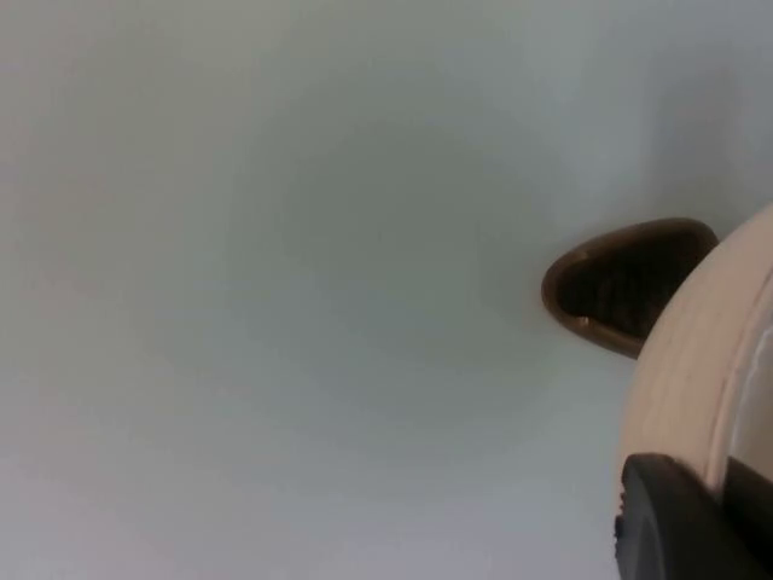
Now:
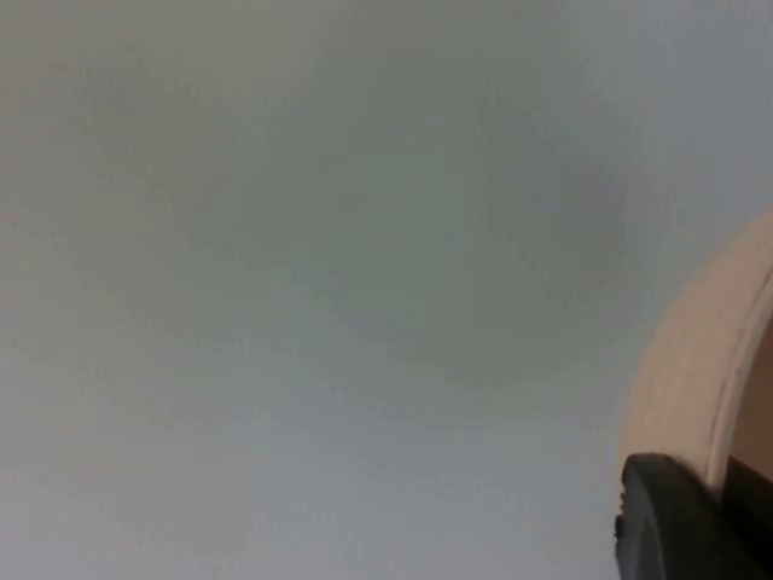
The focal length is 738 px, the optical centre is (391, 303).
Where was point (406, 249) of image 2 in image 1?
[471, 310]
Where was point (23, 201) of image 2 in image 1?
[184, 263]
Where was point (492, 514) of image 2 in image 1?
[539, 533]
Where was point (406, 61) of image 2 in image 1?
[473, 165]
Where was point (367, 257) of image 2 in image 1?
[440, 315]
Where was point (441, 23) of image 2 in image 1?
[501, 138]
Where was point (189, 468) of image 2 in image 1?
[295, 477]
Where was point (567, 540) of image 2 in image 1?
[602, 561]
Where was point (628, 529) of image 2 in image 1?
on the gripper
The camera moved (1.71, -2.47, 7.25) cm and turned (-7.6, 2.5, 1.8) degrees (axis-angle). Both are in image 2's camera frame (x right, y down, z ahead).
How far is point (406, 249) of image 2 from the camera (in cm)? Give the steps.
Same point in image 1: (471, 310)
Lens distortion: small
With the camera's turn undone = (471, 310) rotated by (7.6, -2.5, -1.8) degrees = (438, 210)
Shift in y = 210 - 249 = -39 px
Pixels from centre = 210 - 303 = -93 px
Depth = (focal length * move down - pixels from centre * move ahead) / shift = (738 * (-2.47) - (-93) * 7.25) / (-39) = (-1822.86 - (-674.25)) / (-39) = -1148.61 / (-39) = 29.5 cm
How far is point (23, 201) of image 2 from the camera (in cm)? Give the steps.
Same point in image 1: (184, 263)
Lens distortion: small
With the camera's turn undone = (184, 263) rotated by (7.6, -2.5, -1.8) degrees = (142, 170)
Shift in x = 142 - 23 = 119 px
Pixels from centre = 142 - 391 = -249 px
Depth = (focal length * move right - pixels from centre * move ahead) / shift = (738 * 1.71 - (-249) * 7.25) / 119 = (1261.98 - (-1805.25)) / 119 = 3067.23 / 119 = 25.8 cm
